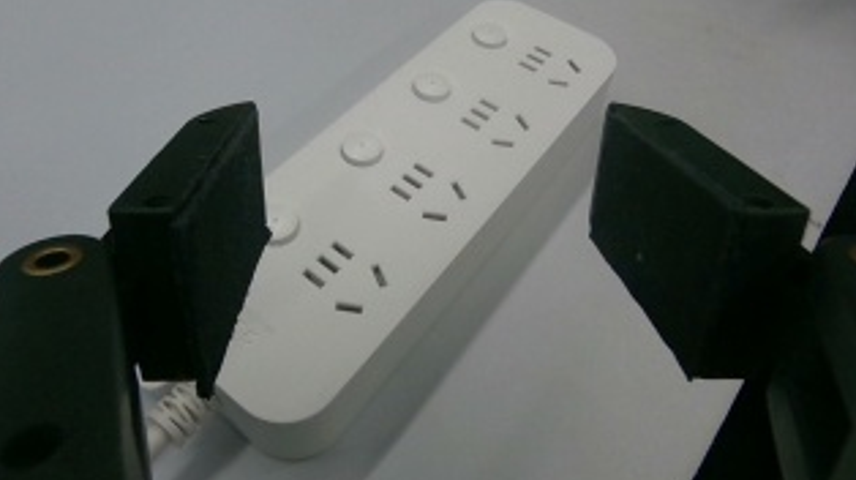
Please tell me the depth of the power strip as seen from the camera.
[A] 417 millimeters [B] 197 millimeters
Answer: [B]
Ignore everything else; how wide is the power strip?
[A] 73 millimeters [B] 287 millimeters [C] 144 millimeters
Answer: [A]
